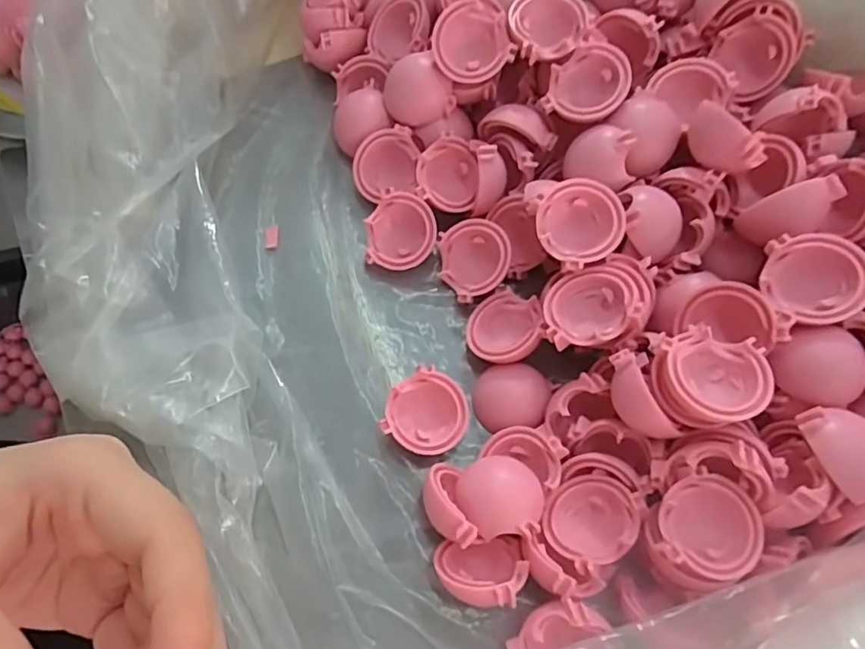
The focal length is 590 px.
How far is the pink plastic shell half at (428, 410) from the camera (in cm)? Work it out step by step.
Opposite edges: (392, 387), (461, 439)
Actual size ~ 3.1 cm
Size in the image = sqrt((461 - 392)**2 + (439 - 387)**2) = 86 px
Distance from the camera = focal length * actual size / size in the image = 590 * 3.1 / 86 = 21.3 cm
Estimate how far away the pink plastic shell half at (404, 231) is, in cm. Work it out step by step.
Opposite edges: (400, 191), (400, 271)
Actual size ~ 3.2 cm
Size in the image = 271 - 191 = 80 px
Distance from the camera = focal length * actual size / size in the image = 590 * 3.2 / 80 = 23.6 cm
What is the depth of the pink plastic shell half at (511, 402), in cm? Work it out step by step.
Opposite edges: (471, 398), (550, 398)
Actual size ~ 2.9 cm
Size in the image = 550 - 471 = 79 px
Distance from the camera = focal length * actual size / size in the image = 590 * 2.9 / 79 = 21.7 cm
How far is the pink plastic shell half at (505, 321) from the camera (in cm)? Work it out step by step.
Opposite edges: (465, 329), (544, 329)
Actual size ~ 3.0 cm
Size in the image = 544 - 465 = 79 px
Distance from the camera = focal length * actual size / size in the image = 590 * 3.0 / 79 = 22.4 cm
